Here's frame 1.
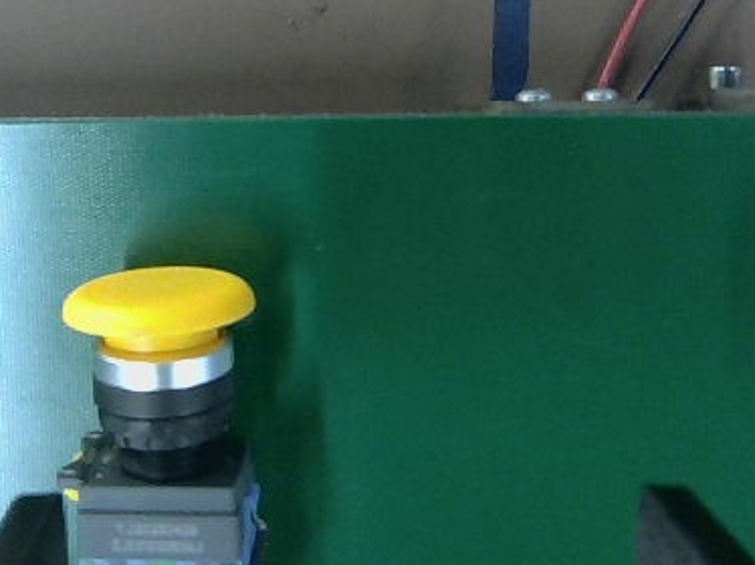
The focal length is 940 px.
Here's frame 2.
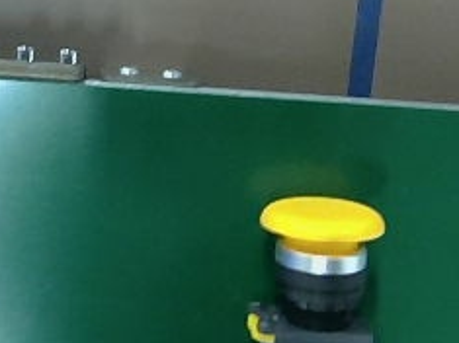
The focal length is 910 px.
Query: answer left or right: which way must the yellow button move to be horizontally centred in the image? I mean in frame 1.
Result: Right
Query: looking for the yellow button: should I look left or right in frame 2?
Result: Right
